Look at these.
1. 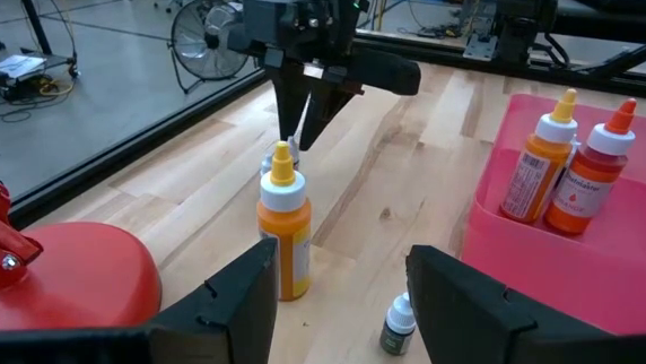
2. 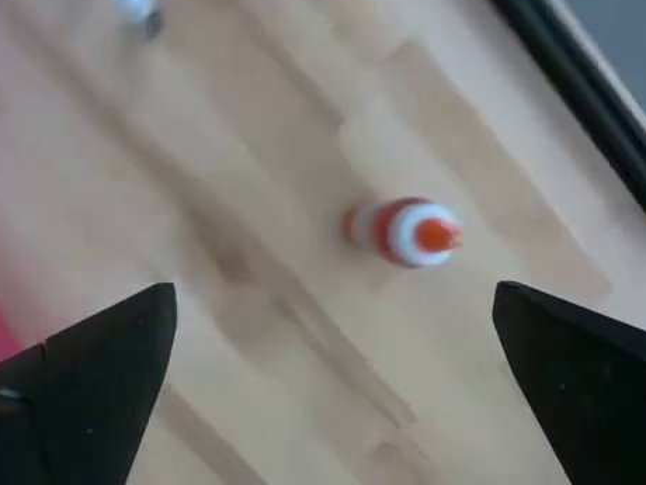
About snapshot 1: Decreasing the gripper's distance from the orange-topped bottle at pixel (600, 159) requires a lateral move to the right.
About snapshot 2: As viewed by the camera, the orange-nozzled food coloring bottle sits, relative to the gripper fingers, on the right.
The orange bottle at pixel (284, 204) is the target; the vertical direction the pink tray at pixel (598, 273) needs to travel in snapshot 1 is up.
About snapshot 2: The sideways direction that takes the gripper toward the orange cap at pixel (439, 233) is right.
